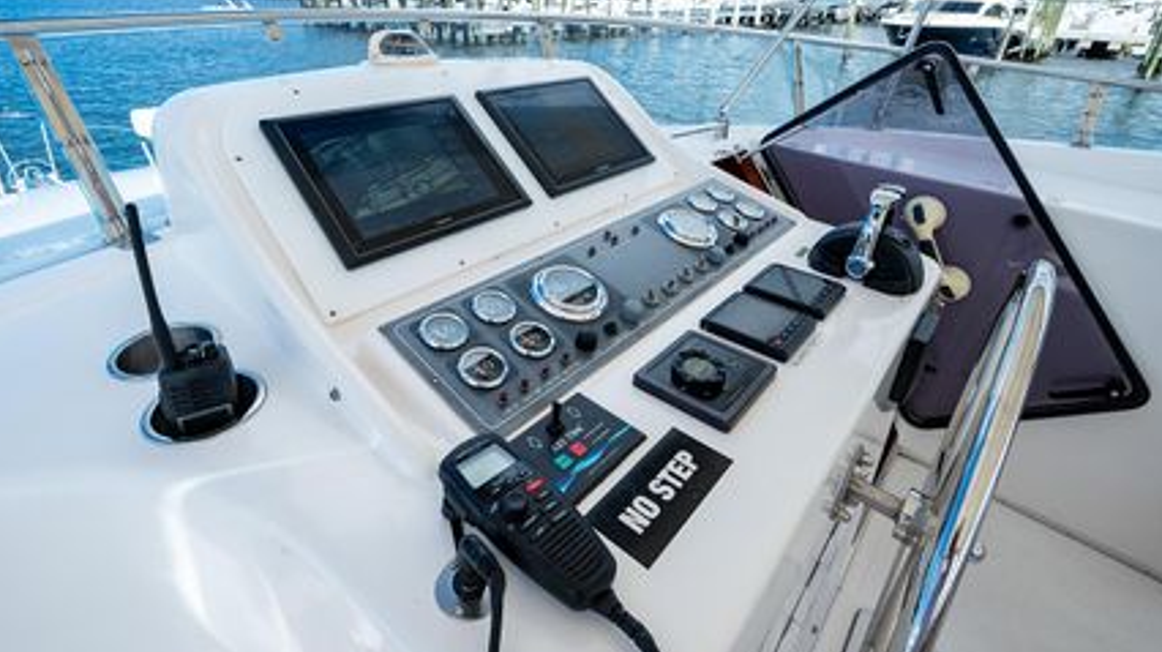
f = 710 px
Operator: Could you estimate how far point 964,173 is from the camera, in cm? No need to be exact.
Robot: 136cm
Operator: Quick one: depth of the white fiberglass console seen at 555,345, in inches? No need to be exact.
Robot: 31in
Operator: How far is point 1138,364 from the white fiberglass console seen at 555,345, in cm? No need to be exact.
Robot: 123cm
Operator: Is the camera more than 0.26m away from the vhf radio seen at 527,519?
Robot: Yes
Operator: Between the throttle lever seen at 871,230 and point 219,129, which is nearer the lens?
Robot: Point 219,129
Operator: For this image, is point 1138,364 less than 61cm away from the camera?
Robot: No
